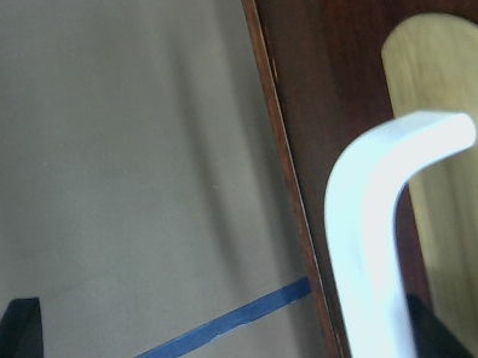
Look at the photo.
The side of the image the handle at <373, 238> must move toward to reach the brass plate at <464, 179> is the right.
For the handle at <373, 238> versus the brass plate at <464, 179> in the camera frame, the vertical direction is down.
